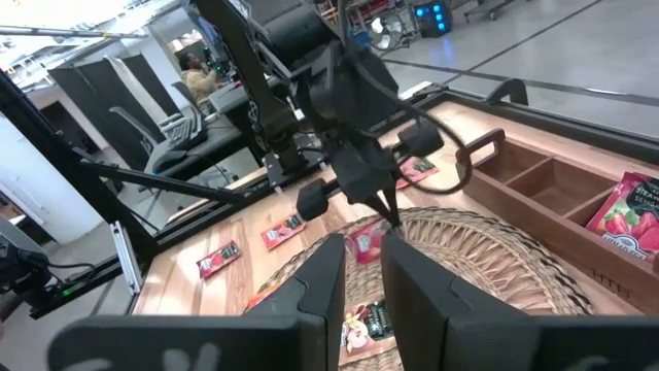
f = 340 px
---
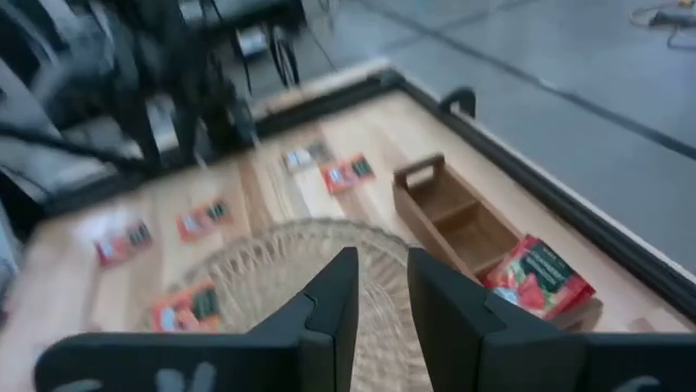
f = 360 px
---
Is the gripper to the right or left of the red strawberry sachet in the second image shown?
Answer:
left
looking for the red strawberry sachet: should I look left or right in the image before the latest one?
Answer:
right
